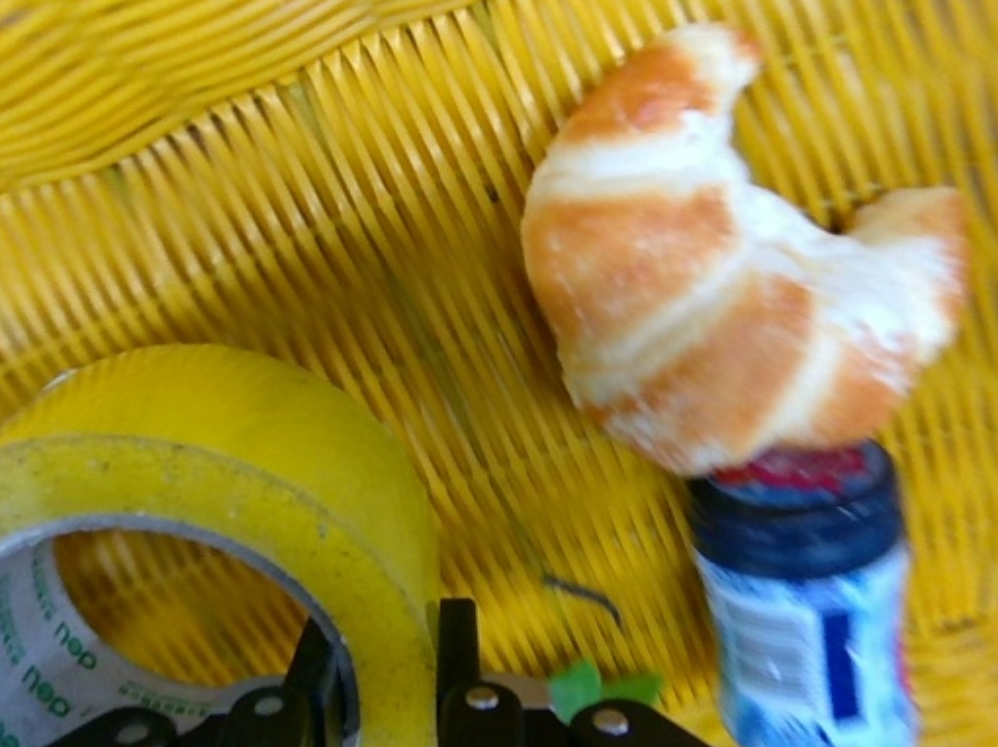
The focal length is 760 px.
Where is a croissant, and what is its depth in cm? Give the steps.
Location: (728, 331)
Edges: (554, 141), (901, 401)
Span in the image = sqrt((901 - 554)^2 + (401 - 141)^2) = 434 px
Physical span ≈ 9.0 cm
Depth = focal length * physical span / span in the image = 760 * 9.0 / 434 = 15.8 cm
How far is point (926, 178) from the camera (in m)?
0.173
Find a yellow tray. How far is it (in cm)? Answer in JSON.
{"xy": [124, 120], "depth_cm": 15.8}
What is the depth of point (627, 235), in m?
0.144
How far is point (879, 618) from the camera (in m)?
0.169
